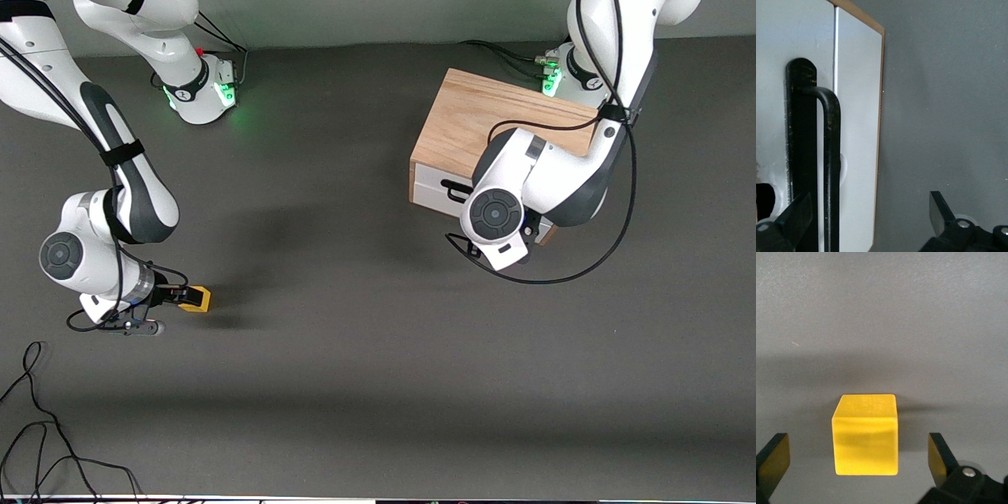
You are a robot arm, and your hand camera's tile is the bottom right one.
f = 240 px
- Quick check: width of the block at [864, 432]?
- About 1.8 inches across.
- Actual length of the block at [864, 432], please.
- I'd guess 2.6 inches.
